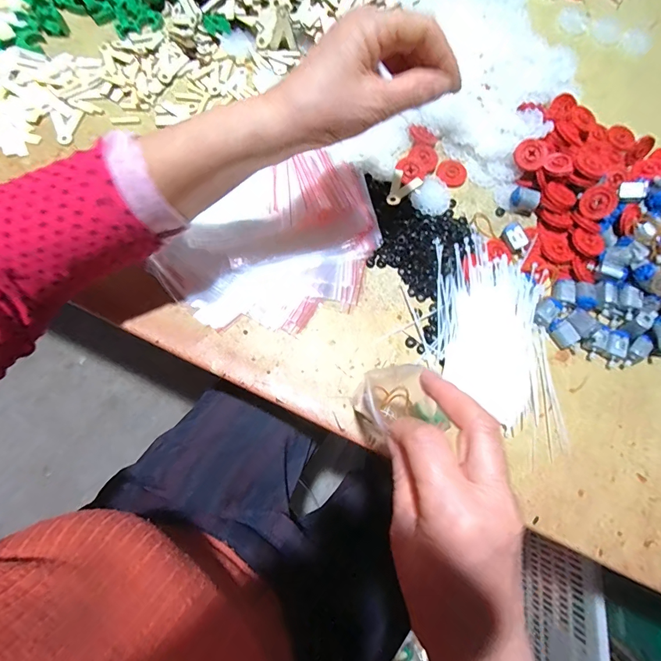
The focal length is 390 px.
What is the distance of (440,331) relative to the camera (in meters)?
0.368

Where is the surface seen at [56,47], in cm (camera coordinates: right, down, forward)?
(-30.5, -31.5, 43.2)

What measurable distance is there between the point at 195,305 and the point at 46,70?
320 millimetres

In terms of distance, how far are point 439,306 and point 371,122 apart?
18.2 centimetres

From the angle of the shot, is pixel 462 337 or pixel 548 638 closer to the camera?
pixel 462 337

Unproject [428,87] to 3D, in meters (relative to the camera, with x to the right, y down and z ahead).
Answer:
(0.065, -0.161, 0.257)

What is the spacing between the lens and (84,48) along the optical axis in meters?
0.432

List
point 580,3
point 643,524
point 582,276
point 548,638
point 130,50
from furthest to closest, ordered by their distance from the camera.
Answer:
point 548,638 → point 580,3 → point 130,50 → point 582,276 → point 643,524

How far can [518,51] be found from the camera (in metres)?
0.450

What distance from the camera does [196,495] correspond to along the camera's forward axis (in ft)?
1.324

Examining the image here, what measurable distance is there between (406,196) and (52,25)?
1.433 ft

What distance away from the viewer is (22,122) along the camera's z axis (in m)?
0.405

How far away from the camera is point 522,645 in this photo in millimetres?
191

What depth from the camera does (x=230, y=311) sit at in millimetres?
364

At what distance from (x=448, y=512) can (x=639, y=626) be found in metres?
0.765

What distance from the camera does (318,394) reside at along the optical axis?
0.349m

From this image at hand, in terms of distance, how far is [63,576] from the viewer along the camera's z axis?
217mm

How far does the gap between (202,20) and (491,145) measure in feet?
1.153

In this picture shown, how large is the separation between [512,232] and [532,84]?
0.191m

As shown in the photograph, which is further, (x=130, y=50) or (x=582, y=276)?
(x=130, y=50)

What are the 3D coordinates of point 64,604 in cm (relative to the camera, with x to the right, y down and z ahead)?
(-14.2, 14.6, 20.7)

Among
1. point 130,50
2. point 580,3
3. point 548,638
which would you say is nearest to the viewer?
point 130,50

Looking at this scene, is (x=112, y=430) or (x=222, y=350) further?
(x=112, y=430)
